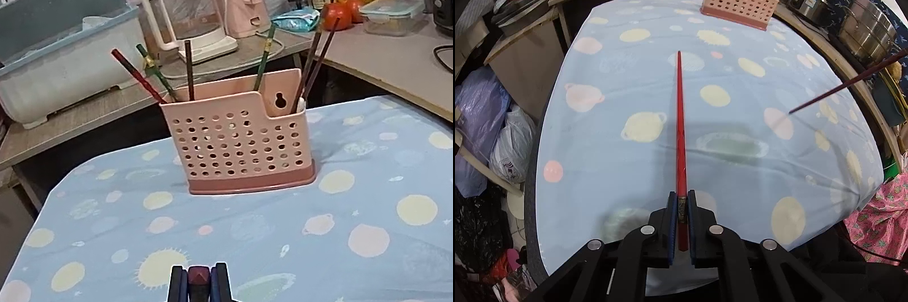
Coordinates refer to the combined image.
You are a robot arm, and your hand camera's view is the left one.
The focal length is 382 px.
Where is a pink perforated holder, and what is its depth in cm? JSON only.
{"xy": [241, 150], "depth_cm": 50.8}
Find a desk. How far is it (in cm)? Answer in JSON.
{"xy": [444, 264], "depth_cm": 33.4}
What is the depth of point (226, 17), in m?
0.98
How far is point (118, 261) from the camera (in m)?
0.49
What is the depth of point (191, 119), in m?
0.50
